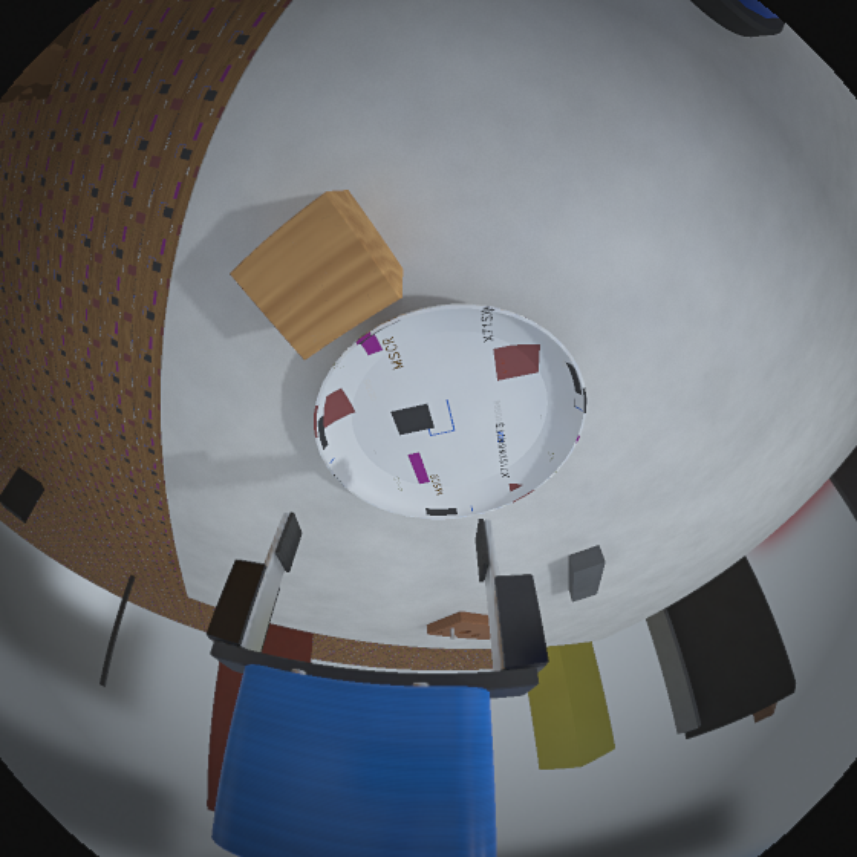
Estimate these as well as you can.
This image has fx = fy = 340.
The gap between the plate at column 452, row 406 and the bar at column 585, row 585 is 0.15 metres.
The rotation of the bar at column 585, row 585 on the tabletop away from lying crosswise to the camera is 70 deg.
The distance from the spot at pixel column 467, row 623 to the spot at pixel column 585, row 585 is 0.16 metres.
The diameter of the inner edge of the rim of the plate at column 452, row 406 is 0.13 metres.
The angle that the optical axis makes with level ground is 49 deg.
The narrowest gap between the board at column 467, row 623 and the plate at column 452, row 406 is 0.24 metres.
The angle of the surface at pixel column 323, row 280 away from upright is 90 deg.
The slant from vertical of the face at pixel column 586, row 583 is 90 deg.
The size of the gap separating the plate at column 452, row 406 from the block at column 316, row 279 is 0.01 metres.
